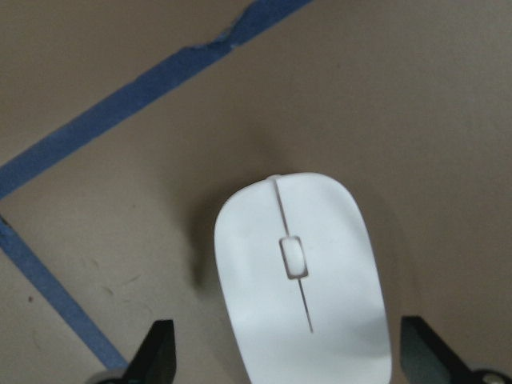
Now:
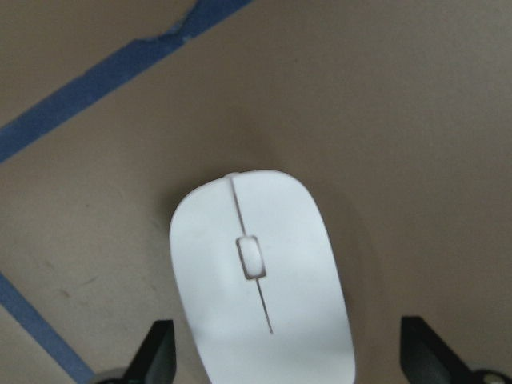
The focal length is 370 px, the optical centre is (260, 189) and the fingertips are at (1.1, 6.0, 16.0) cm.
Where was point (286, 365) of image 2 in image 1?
[324, 363]
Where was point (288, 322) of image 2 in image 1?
[328, 322]
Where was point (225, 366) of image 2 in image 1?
[264, 363]
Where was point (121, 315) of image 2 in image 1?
[161, 313]
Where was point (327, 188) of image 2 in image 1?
[365, 190]
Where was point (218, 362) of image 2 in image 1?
[258, 359]
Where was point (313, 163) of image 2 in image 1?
[353, 166]
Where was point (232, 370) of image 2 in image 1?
[271, 367]
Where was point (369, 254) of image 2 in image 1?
[405, 256]
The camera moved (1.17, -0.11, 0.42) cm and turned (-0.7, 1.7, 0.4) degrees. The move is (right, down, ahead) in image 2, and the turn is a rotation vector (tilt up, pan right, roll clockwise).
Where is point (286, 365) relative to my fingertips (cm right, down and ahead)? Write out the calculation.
In image 1: (324, 363)
Lens distortion: small
With the camera's turn undone = (324, 363) rotated by (0.7, -1.7, -0.4) degrees = (314, 356)
Parallax in x = 314 - 286 = 28 px
Pixels from centre = 314 - 260 = 54 px
Depth = (focal length * move right - pixels from centre * move ahead) / parallax = (370 * 1.17 - 54 * 0.42) / 28 = (432.9 - 22.68) / 28 = 410.22 / 28 = 14.7 cm
Right of the camera = (x - centre x) * depth / focal length = (286 - 260) * 14.7 / 370 = 1.0 cm
Down from the camera = (y - centre y) * depth / focal length = (365 - 189) * 14.7 / 370 = 7.0 cm
Offset = (right, down, depth) - fingertips = (1.0, 7.0, 14.7) - (1.1, 6.0, 16.0) = (-0.1, 1.0, -1.3) cm
Between the fingers? yes
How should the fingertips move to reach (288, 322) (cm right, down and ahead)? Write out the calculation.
In image 1: (328, 322)
Lens distortion: small
With the camera's turn undone = (328, 322) rotated by (0.7, -1.7, -0.4) degrees = (317, 316)
Parallax in x = 317 - 288 = 29 px
Pixels from centre = 317 - 260 = 57 px
Depth = (focal length * move right - pixels from centre * move ahead) / parallax = (370 * 1.17 - 57 * 0.42) / 29 = (432.9 - 23.94) / 29 = 408.96 / 29 = 14.1 cm
Right of the camera = (x - centre x) * depth / focal length = (288 - 260) * 14.1 / 370 = 1.1 cm
Down from the camera = (y - centre y) * depth / focal length = (322 - 189) * 14.1 / 370 = 5.1 cm
Offset = (right, down, depth) - fingertips = (1.1, 5.1, 14.1) - (1.1, 6.0, 16.0) = (0.0, -0.9, -1.9) cm
Between the fingers? maybe
